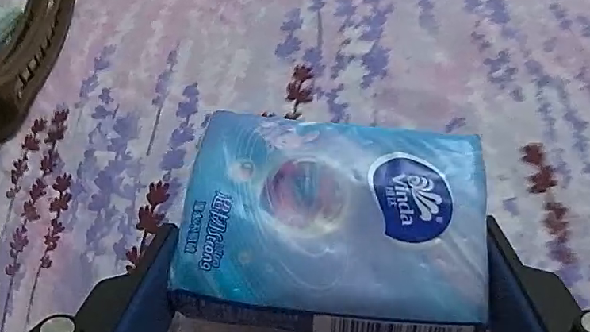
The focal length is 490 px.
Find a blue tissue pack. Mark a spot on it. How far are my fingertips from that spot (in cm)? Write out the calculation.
Where the fingertips would meet: at (335, 240), depth ≈ 12.9 cm
Blue tissue pack: at (311, 227), depth ≈ 10.4 cm
Forward = object depth - fingertip depth = 10.4 - 12.9 = -2.5 cm
Right of the fingertips ≈ -0.6 cm
Down from the fingertips ≈ -1.0 cm
Total distance = sqrt(forward^2 + right^2 + down^2) = sqrt((-2.5)^2 + (-0.6)^2 + (-1.0)^2) = 2.8 cm
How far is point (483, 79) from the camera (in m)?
0.184
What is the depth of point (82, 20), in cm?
22.2
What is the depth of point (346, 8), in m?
0.214
